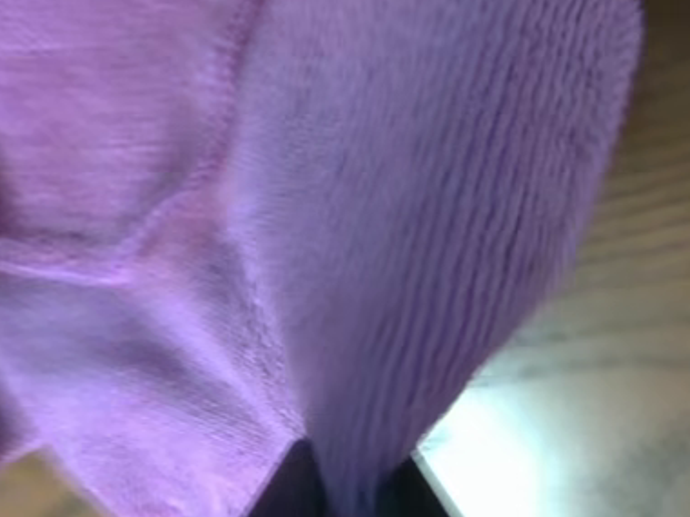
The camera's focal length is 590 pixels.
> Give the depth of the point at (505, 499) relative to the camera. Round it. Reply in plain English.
The camera is 7 inches from the point at (505, 499).
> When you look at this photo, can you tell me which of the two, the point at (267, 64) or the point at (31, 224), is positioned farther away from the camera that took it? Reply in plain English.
The more distant is the point at (31, 224).
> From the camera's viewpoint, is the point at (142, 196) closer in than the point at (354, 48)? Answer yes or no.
No.
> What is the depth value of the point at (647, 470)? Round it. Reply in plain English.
Looks like 6 inches.
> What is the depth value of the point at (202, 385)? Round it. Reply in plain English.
I'd say 6 inches.
